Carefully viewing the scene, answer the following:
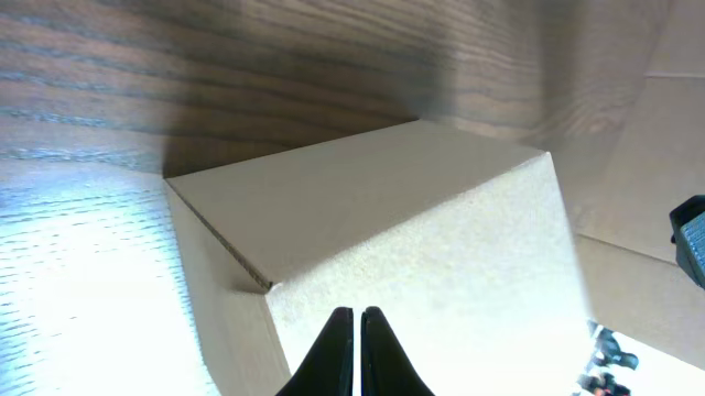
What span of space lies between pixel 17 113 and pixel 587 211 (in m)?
0.97

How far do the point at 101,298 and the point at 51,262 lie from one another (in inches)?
1.14

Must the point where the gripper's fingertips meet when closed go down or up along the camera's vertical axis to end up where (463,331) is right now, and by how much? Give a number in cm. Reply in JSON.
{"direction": "down", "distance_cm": 2.4}

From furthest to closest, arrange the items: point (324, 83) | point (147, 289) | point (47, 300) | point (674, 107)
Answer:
point (674, 107) > point (324, 83) > point (147, 289) > point (47, 300)

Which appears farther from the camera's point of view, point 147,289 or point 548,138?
point 548,138

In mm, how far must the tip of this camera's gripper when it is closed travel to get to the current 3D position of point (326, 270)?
21

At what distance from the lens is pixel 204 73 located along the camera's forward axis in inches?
6.32

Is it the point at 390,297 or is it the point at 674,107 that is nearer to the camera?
the point at 390,297

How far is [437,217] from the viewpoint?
0.14 m

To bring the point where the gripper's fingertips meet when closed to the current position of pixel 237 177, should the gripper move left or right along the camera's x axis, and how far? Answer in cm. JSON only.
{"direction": "left", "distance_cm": 5.5}

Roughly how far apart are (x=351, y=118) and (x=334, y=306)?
14.6cm

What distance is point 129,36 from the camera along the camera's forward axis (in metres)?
0.14

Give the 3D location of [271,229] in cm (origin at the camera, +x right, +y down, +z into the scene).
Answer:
(-2.9, 1.1, 12.5)

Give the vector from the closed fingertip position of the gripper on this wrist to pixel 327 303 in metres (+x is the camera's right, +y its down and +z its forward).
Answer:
(-0.008, -0.001, 0.016)

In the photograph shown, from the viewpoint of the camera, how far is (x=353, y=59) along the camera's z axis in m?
0.21

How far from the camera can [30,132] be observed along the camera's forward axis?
12.8 cm

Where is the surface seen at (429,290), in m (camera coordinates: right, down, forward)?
(0.029, 0.037, 0.141)

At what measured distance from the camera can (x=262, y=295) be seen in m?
0.10

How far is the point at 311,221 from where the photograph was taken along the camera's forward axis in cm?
13.0

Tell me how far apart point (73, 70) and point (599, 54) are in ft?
1.97

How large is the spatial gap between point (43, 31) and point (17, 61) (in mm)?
13

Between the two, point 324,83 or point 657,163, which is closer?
point 324,83

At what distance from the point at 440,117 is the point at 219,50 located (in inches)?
7.46

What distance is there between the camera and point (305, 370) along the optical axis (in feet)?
0.20

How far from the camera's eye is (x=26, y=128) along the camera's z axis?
0.13m

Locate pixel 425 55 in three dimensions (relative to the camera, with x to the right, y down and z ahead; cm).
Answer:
(5.0, -10.3, 25.7)

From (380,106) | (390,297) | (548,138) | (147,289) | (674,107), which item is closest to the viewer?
(390,297)
